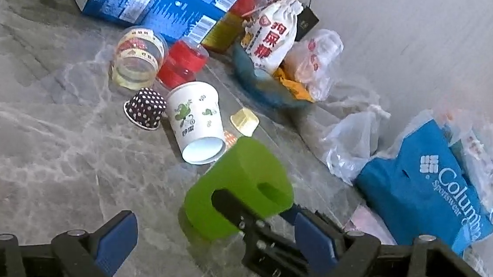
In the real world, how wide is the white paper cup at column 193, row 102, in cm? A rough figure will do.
6
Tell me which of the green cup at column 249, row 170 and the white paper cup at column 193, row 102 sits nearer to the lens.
green cup
